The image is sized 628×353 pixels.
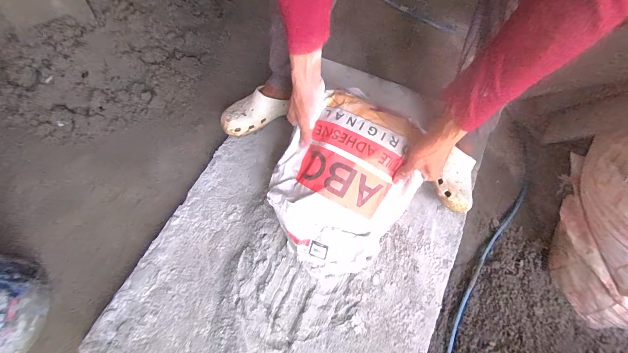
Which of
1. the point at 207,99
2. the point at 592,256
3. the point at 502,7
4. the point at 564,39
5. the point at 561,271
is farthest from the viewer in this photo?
the point at 207,99

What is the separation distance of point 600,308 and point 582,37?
583mm

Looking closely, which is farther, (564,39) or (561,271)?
(561,271)

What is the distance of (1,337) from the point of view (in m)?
0.511

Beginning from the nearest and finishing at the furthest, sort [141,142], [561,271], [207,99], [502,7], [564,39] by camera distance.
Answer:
[564,39] < [502,7] < [561,271] < [141,142] < [207,99]

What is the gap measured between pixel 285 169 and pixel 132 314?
1.443 feet

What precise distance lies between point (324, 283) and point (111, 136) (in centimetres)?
70.0

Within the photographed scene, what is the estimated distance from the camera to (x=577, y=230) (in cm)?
57.6

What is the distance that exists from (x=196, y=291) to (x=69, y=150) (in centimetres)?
52.2

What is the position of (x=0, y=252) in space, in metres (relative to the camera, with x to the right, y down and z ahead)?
(-0.661, 0.160, 0.588)

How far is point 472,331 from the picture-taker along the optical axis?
59.0cm

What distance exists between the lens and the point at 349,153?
50.4 centimetres

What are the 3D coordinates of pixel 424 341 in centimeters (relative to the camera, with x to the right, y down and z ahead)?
(23.0, 34.2, 57.9)

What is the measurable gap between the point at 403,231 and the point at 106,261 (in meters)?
0.718

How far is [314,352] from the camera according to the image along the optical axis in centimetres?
55.2

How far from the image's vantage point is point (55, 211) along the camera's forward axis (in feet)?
2.312

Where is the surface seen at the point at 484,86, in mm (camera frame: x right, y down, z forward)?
(229, -121, 375)

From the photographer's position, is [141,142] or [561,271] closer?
[561,271]

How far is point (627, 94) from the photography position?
0.667 metres

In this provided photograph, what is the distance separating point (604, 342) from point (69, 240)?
1250 millimetres

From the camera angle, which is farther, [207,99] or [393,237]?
[207,99]

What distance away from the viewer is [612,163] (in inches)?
20.60

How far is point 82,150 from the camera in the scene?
74.4 cm
